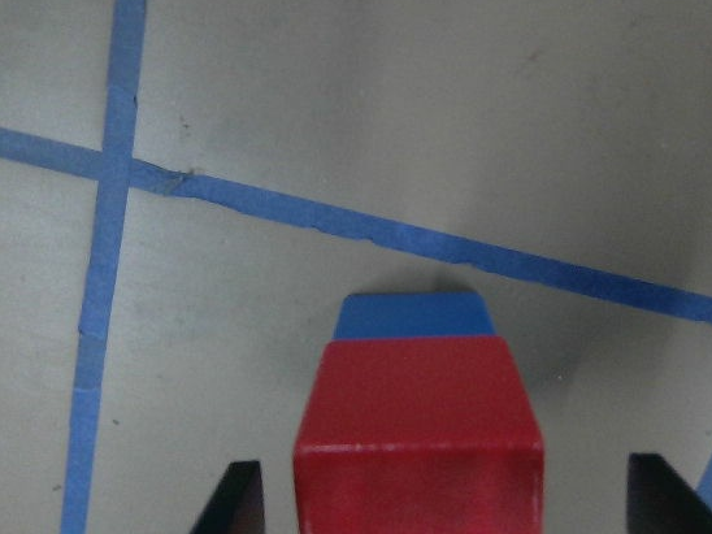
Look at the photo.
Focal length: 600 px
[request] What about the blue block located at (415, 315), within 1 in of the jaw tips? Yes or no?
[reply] no
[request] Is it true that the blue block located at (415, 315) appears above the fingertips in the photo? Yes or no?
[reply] yes
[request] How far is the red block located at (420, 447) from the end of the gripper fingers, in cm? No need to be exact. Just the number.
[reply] 5
